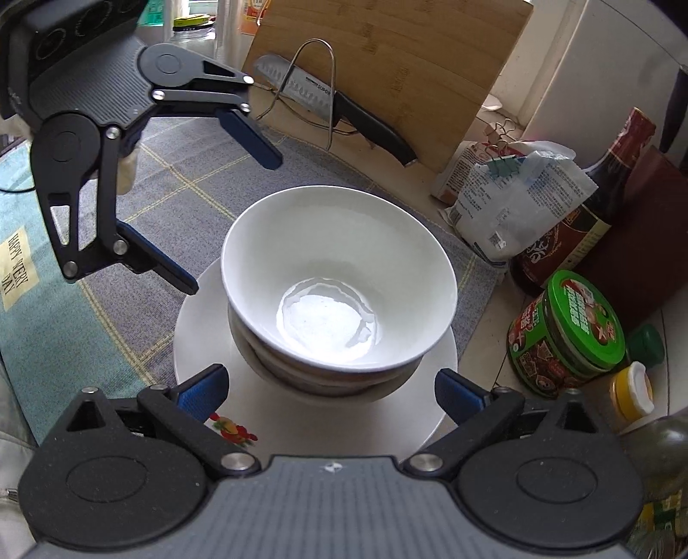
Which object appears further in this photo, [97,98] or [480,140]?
[480,140]

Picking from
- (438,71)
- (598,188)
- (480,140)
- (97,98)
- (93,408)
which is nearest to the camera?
(93,408)

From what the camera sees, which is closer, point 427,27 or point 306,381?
point 306,381

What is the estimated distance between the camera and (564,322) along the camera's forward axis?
0.666 feet

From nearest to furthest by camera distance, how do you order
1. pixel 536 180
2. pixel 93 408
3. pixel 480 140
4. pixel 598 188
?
1. pixel 93 408
2. pixel 598 188
3. pixel 536 180
4. pixel 480 140

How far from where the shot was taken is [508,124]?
37.3 cm

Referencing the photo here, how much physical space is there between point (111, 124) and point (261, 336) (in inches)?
5.62

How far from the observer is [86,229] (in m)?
0.26

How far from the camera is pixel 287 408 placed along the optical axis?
0.621ft

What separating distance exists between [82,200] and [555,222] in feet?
1.70

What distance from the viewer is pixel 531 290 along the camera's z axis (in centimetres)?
32.1

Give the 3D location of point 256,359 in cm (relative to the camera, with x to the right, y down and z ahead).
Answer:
(-3.5, 3.0, 14.0)

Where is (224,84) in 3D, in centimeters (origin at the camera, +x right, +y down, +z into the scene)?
(-7.6, -14.6, 17.9)

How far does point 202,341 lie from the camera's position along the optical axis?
0.20 metres

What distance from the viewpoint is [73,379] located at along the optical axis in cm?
18.1

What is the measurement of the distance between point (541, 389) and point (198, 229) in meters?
0.36

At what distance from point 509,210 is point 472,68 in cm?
16.5

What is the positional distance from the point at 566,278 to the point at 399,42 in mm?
320

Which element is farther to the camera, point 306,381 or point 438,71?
point 438,71

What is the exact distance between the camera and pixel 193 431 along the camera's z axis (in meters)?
0.07

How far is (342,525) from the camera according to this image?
0.04 m

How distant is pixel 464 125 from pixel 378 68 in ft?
0.41

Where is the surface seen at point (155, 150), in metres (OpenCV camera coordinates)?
(-0.240, -0.194, 0.353)
